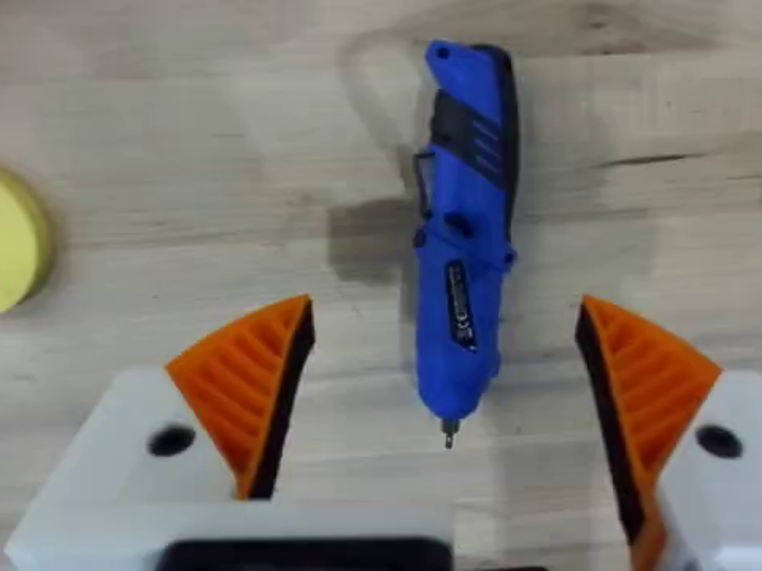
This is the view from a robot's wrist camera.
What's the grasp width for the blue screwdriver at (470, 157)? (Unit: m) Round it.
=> Roughly 0.05 m.
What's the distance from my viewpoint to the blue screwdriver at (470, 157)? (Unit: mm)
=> That's 298 mm.
